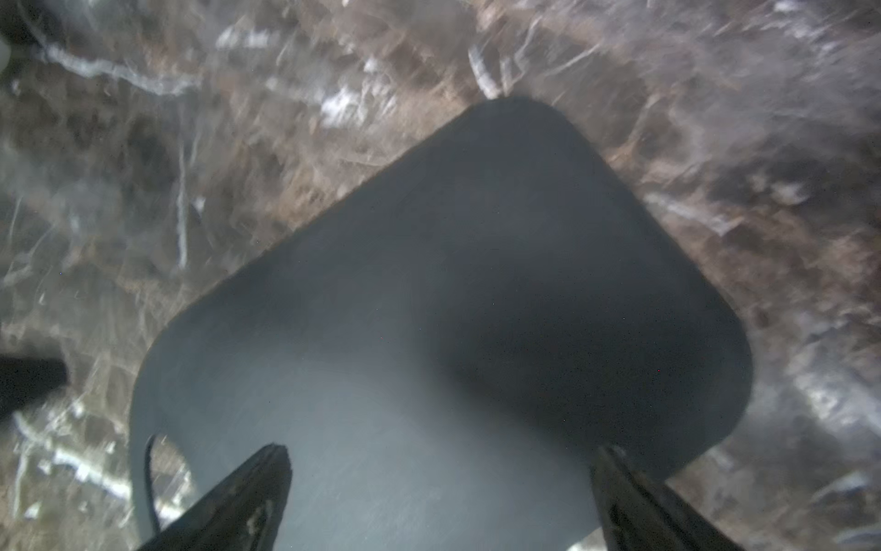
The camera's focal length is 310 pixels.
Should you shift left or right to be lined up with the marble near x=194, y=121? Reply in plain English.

Compared with the jaws, the marble near x=194, y=121 is off to the left.

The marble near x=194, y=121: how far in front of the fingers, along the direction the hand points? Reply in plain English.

The marble near x=194, y=121 lies ahead of the gripper tips, along the gripper axis, by 170 mm.

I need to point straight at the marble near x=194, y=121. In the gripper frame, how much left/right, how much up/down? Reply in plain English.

To line the gripper up with the marble near x=194, y=121 in its own frame, it should move 167 mm left and 85 mm up.

